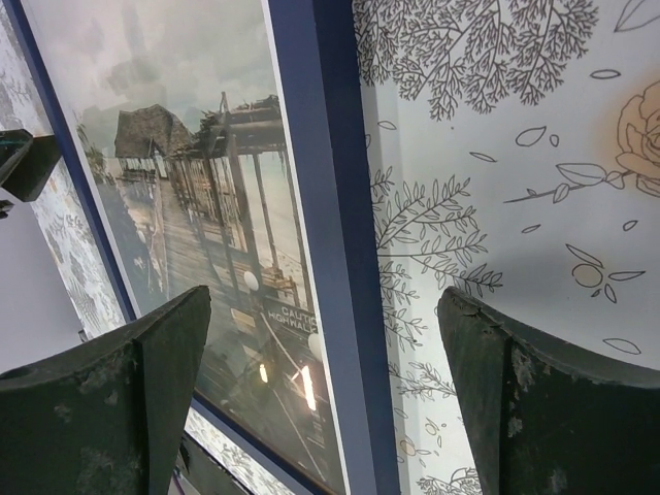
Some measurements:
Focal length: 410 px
Operator: Depth-wise, which is further back, the spot at pixel <460, 405> or the spot at pixel <294, 144>?
Robot: spot at pixel <294, 144>
Operator: What's the camera's distance to the spot at pixel <35, 78> in inches? Number only.
Robot: 13.3
Operator: Which is nearer to the camera, would you say: the spot at pixel <31, 330> or the spot at pixel <448, 105>?
Robot: spot at pixel <448, 105>
